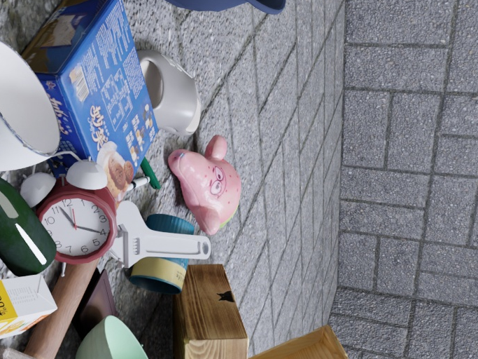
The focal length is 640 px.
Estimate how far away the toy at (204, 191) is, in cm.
113.7
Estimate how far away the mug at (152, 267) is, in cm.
101.4
